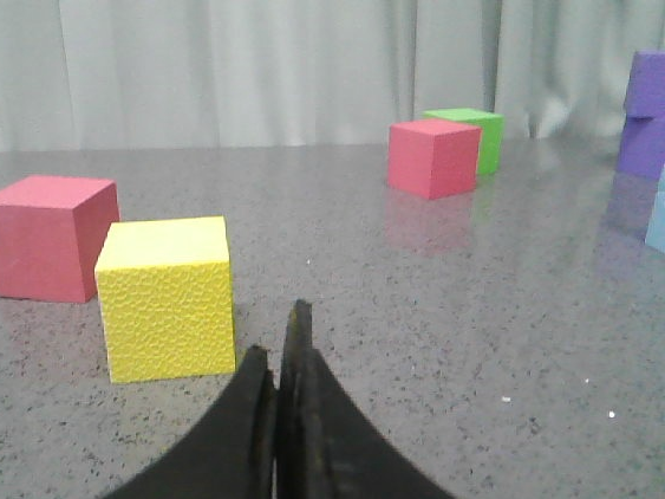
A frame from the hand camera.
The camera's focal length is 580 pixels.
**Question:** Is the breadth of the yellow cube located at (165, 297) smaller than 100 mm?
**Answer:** Yes

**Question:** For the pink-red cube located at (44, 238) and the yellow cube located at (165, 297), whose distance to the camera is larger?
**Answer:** The pink-red cube is more distant.

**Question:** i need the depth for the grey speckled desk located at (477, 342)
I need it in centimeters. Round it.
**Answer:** Its depth is about 31 cm.

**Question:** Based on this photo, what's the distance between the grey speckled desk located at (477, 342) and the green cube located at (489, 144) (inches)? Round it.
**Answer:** Around 14 in, point to point.

